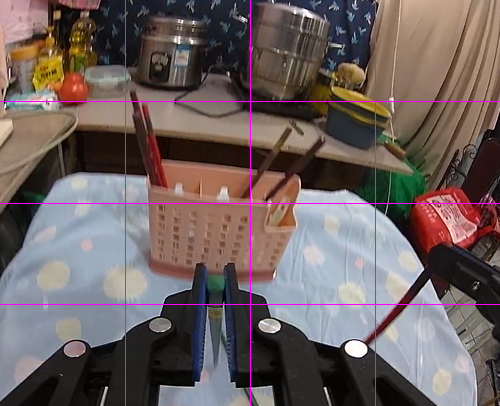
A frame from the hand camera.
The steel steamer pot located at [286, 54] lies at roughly thirty inches from the camera.
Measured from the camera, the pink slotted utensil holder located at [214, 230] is thirteen inches away.
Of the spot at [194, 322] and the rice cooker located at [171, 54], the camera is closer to the spot at [194, 322].
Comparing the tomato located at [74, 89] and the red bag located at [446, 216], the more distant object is the red bag.
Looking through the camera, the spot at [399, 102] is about forty-four inches away.
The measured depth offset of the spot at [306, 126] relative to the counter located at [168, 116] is seven inches.
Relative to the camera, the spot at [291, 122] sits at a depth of thirty-five inches.
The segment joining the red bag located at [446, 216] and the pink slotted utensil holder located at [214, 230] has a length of forty-three inches.
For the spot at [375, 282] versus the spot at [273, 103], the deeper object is the spot at [273, 103].
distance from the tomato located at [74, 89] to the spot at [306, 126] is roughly twenty-nine inches
